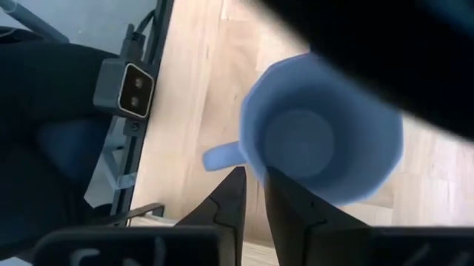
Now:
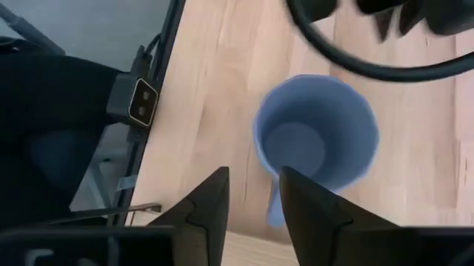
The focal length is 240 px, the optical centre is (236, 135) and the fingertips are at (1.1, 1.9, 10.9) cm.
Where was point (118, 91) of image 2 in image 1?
[105, 80]
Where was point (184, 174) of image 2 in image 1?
[188, 170]
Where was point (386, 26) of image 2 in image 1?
out of view
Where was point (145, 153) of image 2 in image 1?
[144, 148]
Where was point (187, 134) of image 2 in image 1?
[189, 125]
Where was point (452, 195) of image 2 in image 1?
out of view
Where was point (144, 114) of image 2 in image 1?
[138, 105]
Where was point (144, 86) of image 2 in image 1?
[135, 72]
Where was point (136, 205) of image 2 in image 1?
[137, 208]
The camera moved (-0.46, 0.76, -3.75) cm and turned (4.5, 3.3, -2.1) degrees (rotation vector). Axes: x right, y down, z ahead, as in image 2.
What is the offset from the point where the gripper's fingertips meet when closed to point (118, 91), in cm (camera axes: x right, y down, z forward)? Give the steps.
Same point in image 1: (105, 80)
Lens distortion: small
Corrected for the turn = (105, 80) rotated by (-4.5, -3.3, 2.1) degrees = (91, 93)
Parallax in x = 91 - 118 = -27 px
Pixels from centre = 91 - 236 = -145 px
Depth = (focal length * move right - pixels from centre * move ahead) / parallax = (240 * (-0.46) - (-145) * (-3.75)) / (-27) = (-110.4 - 543.75) / (-27) = -654.15 / (-27) = 24.2 cm
Right of the camera ≈ -12.1 cm
Down from the camera ≈ -4.4 cm
From the fingertips = (right, down, depth) - fingertips = (-12.1, -4.4, 24.2) - (1.1, 1.9, 10.9) = (-13.2, -6.3, 13.3) cm
Between the fingers? no
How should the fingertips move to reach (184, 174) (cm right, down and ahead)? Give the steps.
Same point in image 1: (188, 170)
Lens distortion: small
Corrected for the turn = (188, 170) rotated by (-4.5, -3.3, 2.1) degrees = (171, 188)
Parallax in y = 188 - 174 = 14 px
Pixels from centre = 188 - 135 = 53 px
Depth = (focal length * move down - pixels from centre * move ahead) / parallax = (240 * 0.76 - 53 * (-3.75)) / 14 = (182.4 - (-198.75)) / 14 = 381.15 / 14 = 27.2 cm
Right of the camera = (x - centre x) * depth / focal length = (184 - 236) * 27.2 / 240 = -5.9 cm
Down from the camera = (y - centre y) * depth / focal length = (174 - 135) * 27.2 / 240 = 4.4 cm
From the fingertips = (right, down, depth) - fingertips = (-5.9, 4.4, 27.2) - (1.1, 1.9, 10.9) = (-7.0, 2.5, 16.3) cm
Between the fingers? no
